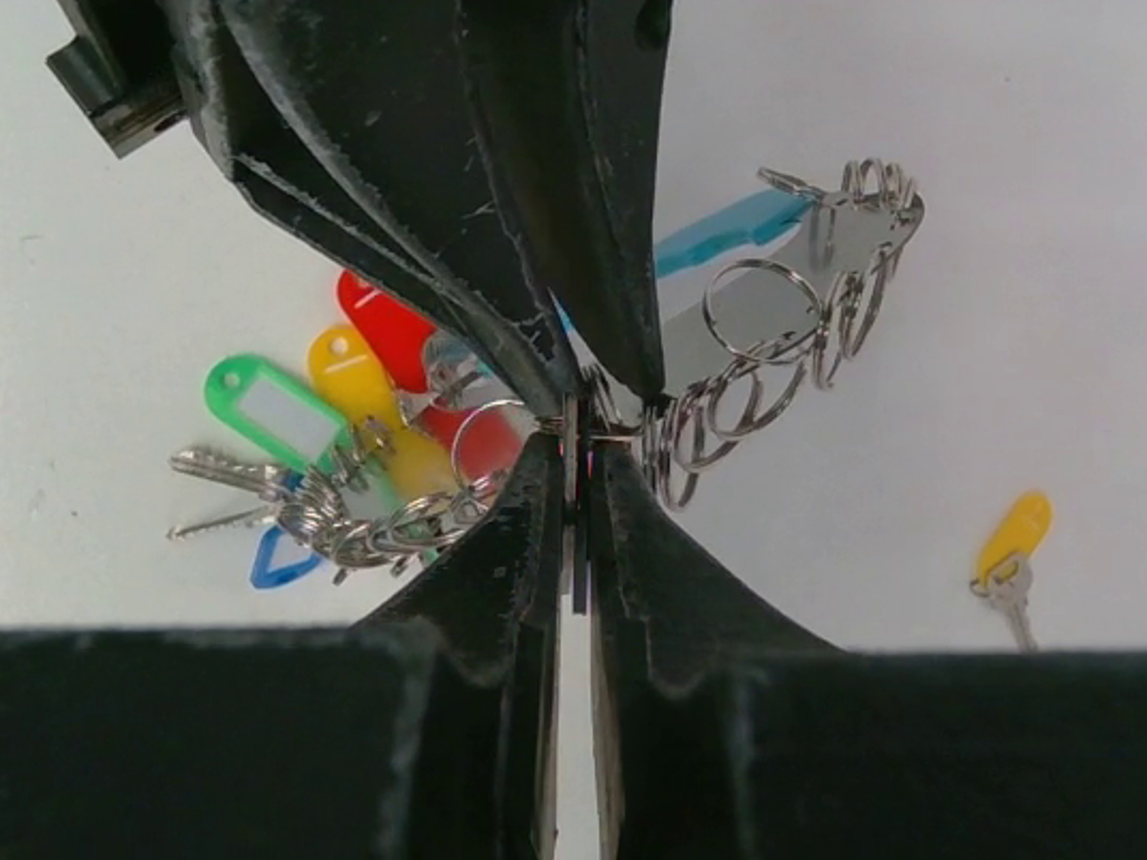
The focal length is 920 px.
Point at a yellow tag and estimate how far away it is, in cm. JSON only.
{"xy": [1023, 527], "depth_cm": 39.2}
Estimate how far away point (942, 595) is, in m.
0.379
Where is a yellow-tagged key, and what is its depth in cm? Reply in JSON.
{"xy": [349, 377], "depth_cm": 29.1}
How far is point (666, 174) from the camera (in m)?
0.331
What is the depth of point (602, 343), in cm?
15.9
